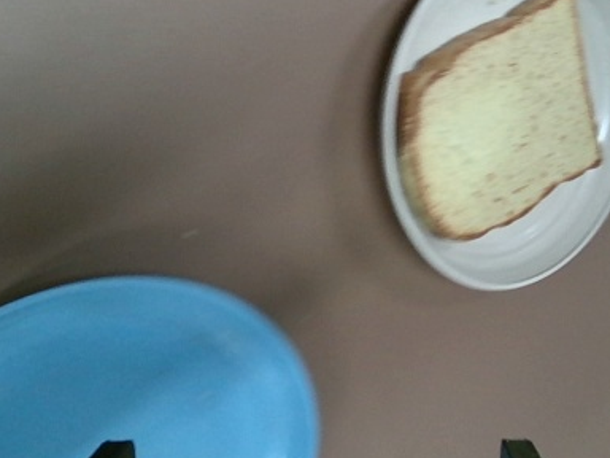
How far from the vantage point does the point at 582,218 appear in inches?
15.42

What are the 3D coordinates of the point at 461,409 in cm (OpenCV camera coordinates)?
(10.4, 12.0, 40.2)

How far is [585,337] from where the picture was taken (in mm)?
447

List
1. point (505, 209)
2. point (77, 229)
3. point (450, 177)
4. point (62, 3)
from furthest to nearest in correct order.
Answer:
point (505, 209), point (450, 177), point (77, 229), point (62, 3)

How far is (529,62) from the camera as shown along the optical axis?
34.1 centimetres

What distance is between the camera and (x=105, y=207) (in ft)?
0.894

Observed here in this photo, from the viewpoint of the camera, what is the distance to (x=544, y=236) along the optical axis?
15.18 inches

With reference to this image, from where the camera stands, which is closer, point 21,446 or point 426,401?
point 21,446

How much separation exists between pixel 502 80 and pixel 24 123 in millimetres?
239

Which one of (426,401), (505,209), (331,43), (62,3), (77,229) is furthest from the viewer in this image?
(426,401)

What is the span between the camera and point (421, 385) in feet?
1.248

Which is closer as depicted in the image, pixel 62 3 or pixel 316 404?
pixel 62 3

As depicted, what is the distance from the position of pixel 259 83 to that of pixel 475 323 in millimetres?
209

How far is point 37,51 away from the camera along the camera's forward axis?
0.249 metres

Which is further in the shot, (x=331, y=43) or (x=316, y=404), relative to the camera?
(x=316, y=404)

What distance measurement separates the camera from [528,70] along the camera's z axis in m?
0.341

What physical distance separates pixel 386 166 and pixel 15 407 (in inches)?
7.88

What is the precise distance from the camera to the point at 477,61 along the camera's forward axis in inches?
12.72

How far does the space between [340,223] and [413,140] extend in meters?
0.058

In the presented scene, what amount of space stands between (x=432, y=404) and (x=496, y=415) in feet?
0.206

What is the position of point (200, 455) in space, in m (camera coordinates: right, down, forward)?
(-0.051, 0.113, 0.313)

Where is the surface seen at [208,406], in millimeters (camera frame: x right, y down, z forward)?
(-47, 87, 309)
